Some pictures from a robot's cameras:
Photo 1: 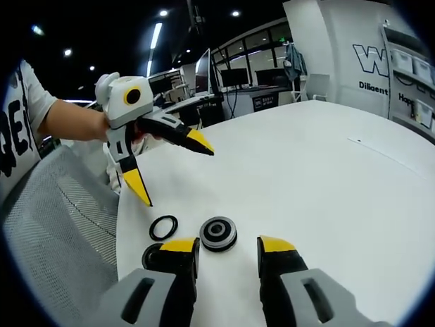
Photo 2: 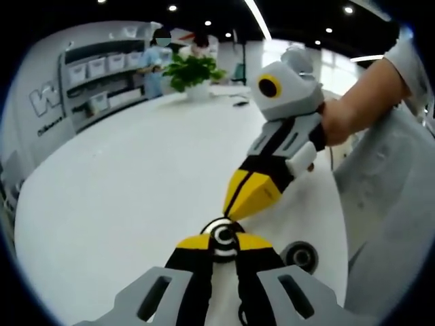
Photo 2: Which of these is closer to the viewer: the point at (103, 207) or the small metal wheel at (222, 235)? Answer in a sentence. The small metal wheel at (222, 235) is nearer.
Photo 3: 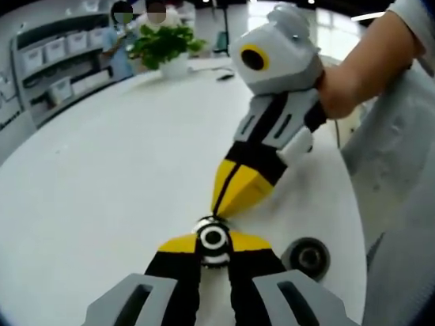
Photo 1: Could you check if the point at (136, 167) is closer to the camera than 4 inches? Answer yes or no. No
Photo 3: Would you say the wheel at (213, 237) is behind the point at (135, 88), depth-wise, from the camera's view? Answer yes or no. No
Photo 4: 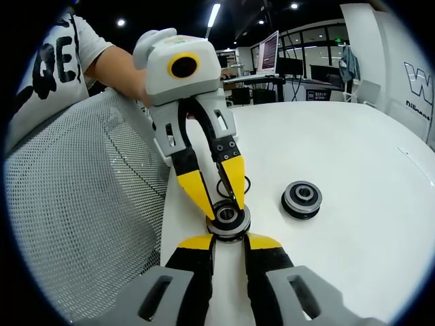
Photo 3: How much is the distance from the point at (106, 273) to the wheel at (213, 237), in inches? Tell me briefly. approx 4.4 inches
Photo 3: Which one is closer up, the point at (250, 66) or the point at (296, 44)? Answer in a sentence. It looks like the point at (296, 44) is nearer.
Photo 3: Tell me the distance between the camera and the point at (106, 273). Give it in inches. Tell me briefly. Depth: 4.1 inches.
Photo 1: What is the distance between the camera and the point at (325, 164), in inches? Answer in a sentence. It's roughly 9.3 inches from the lens.
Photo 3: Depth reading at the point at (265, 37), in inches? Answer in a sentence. Its depth is about 4.0 inches.
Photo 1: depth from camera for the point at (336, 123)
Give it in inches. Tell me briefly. Estimated at 15.8 inches.
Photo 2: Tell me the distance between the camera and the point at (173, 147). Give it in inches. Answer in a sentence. That's 12.4 inches.
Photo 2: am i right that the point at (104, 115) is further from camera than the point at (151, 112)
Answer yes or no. Yes
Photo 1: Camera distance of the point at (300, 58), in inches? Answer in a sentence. The point at (300, 58) sits about 61.0 inches away.
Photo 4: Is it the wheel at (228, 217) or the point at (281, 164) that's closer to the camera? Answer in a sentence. The wheel at (228, 217) sits closer.
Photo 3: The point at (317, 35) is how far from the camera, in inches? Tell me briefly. Roughly 113.4 inches.
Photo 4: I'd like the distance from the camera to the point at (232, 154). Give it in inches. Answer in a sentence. I'd say 5.1 inches.
